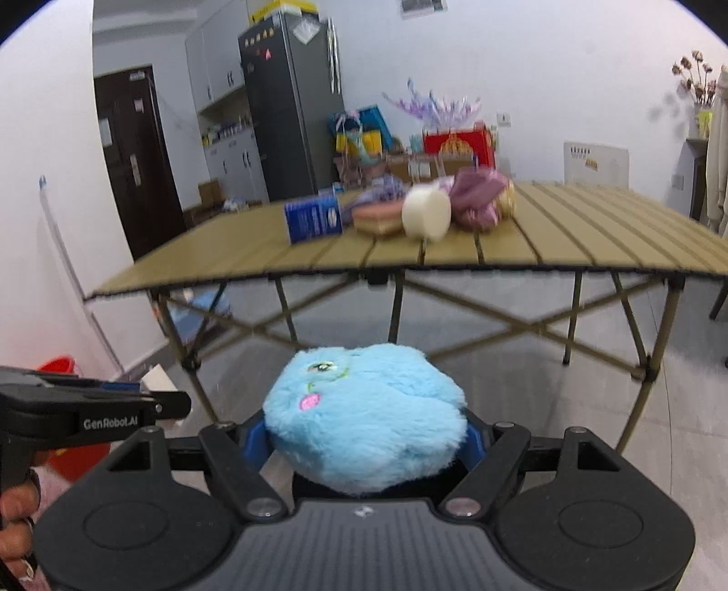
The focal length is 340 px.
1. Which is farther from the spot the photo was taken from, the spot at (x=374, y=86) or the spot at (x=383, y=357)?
The spot at (x=374, y=86)
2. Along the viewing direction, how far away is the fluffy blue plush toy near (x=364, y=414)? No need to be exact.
Around 0.1 m
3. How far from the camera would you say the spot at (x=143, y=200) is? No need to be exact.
Around 2.7 m
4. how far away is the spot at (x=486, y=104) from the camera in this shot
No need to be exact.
Around 1.8 m
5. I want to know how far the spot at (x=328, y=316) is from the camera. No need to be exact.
Around 1.3 m
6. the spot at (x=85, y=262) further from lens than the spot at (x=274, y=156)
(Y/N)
N
